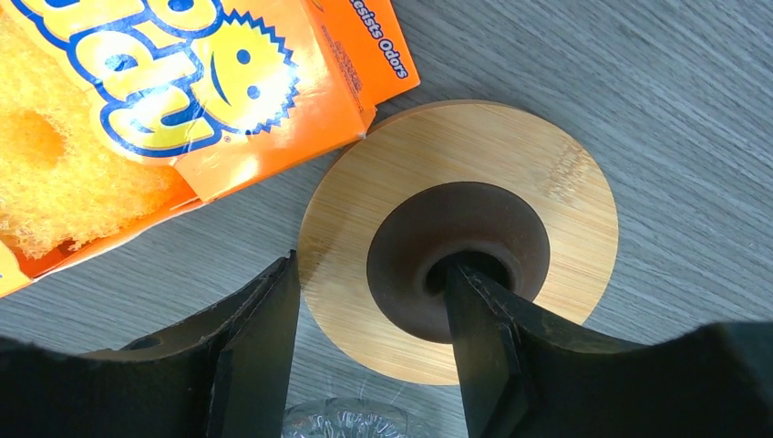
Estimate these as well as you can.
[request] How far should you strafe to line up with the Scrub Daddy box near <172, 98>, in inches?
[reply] Left: 2 inches
